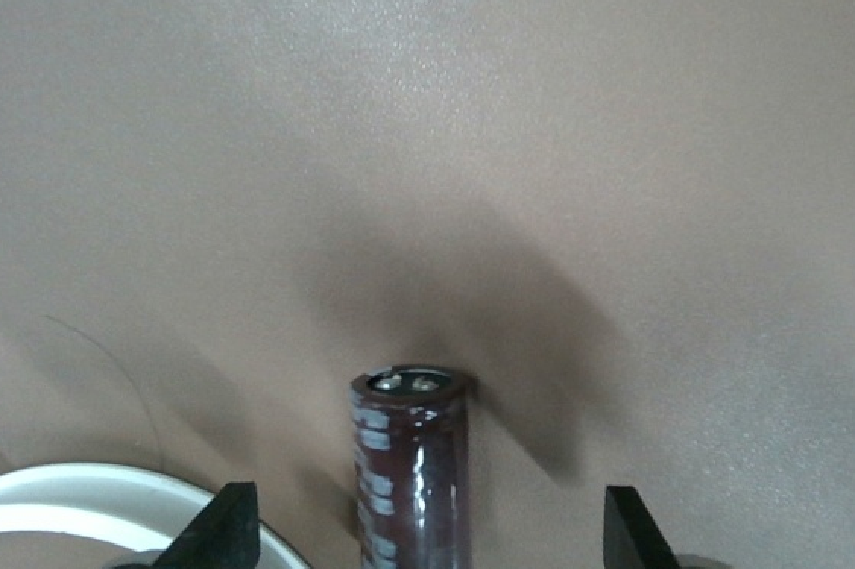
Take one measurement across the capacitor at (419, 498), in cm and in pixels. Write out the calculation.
Actual span ≈ 2.8 cm
Endpoints: (357, 497), (469, 499)
Apparent span = sqrt((469 - 357)^2 + (499 - 497)^2) = 112 px
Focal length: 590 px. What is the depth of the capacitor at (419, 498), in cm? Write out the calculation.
Distance = focal length * actual span / apparent span = 590 * 2.8 / 112 = 14.8 cm
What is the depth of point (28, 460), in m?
0.18
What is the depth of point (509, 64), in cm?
14.6
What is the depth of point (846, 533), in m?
0.17
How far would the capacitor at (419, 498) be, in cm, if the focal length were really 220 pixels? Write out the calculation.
Distance = focal length * actual span / apparent span = 220 * 2.8 / 112 = 5.5 cm
